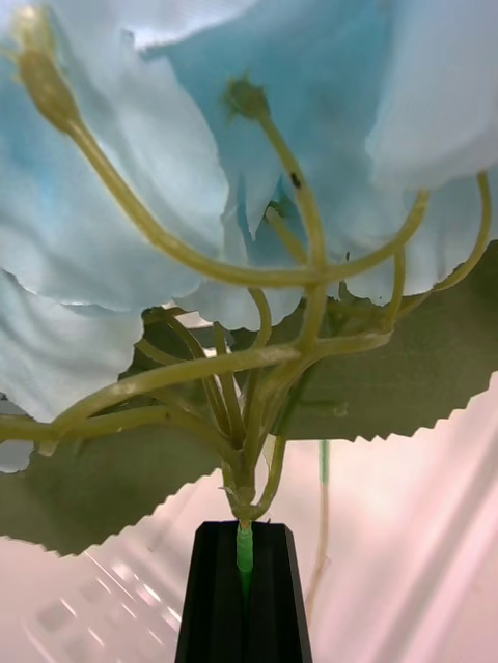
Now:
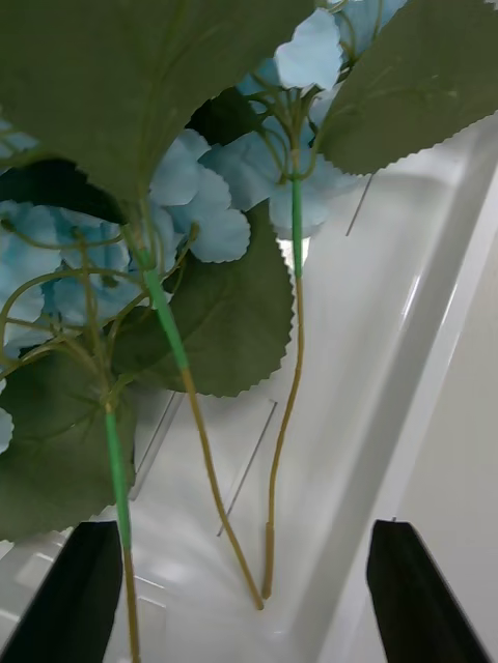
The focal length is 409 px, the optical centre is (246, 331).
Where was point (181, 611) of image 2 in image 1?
out of view
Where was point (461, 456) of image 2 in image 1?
out of view
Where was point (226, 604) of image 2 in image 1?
out of view
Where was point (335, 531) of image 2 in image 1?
out of view
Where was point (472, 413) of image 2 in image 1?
out of view
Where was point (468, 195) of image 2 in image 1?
out of view
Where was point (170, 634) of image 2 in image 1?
out of view
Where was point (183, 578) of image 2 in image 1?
out of view
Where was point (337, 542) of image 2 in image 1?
out of view
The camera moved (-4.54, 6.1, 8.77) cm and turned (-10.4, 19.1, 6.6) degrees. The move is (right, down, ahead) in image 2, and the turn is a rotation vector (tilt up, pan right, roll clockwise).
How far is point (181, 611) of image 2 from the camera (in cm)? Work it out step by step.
Match in image 1: out of view, so can't triangulate
Depth ≈ 18.5 cm
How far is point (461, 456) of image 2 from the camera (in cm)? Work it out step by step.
Match in image 1: out of view, so can't triangulate
Depth ≈ 23.8 cm
